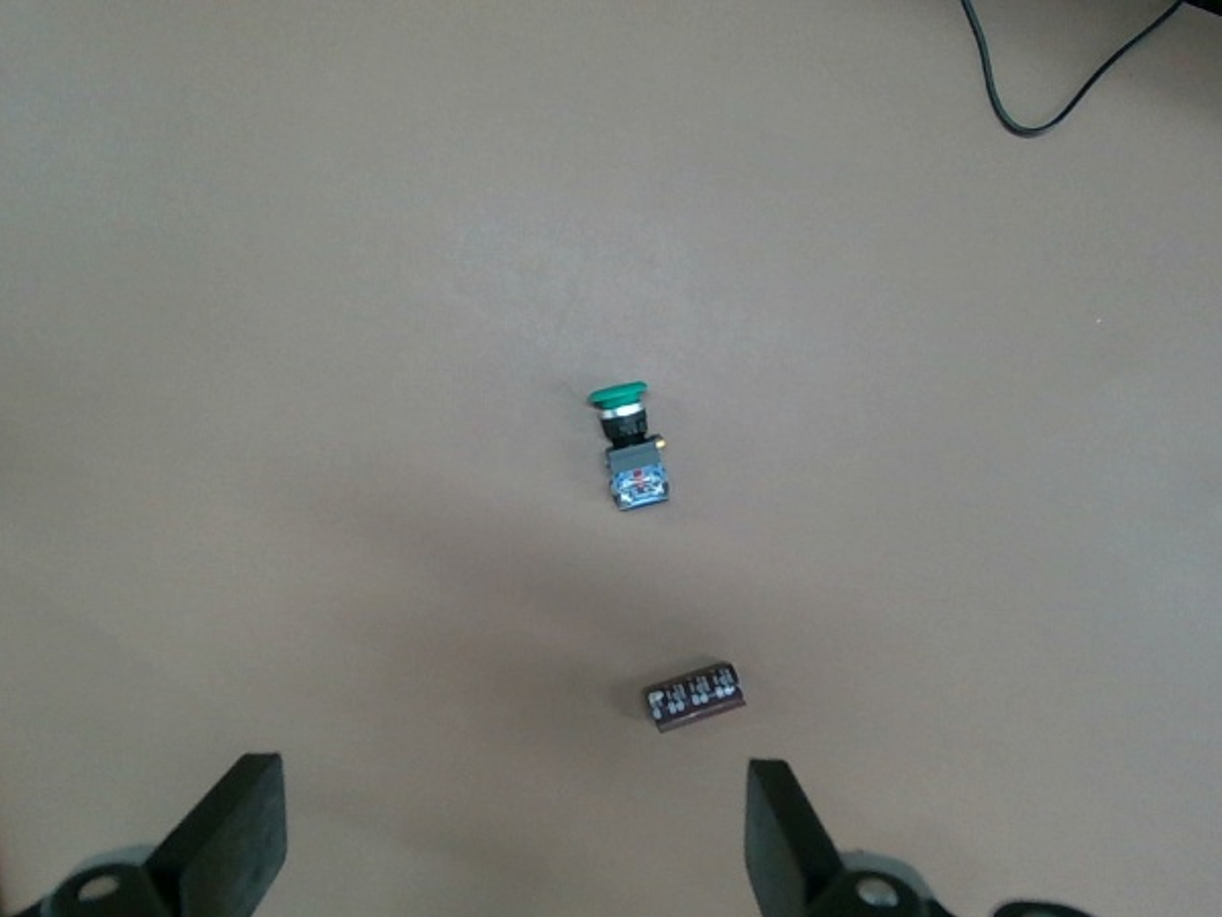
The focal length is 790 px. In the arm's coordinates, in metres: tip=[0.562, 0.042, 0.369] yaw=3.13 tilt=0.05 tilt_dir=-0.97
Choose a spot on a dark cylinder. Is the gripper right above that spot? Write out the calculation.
Dark cylinder: at (695, 699)
Where the gripper would land: (568, 536)
Gap right in the picture ≈ 0.083 m
Gap up in the picture ≈ -0.107 m
Picture right, in the arm's axes = (cos(yaw), sin(yaw)) = (cos(3.13), sin(3.13)) = (-1.000, 0.012)
Picture up, in the arm's axes = (-sin(yaw), cos(yaw)) = (-0.012, -1.000)
Move = gap right * picture right + gap up * picture up = 0.083 * (-1.000, 0.012) + (-0.107) * (-0.012, -1.000) = (-0.082, 0.108) m
New position = tip + move = (0.562, 0.042) + (-0.082, 0.108) = (0.480, 0.150) m
Distance to move = sqrt((-0.082)^2 + 0.108^2) = 0.136 m
Lined up (within 0.02 m)? 0.136 >= 0.02, so no
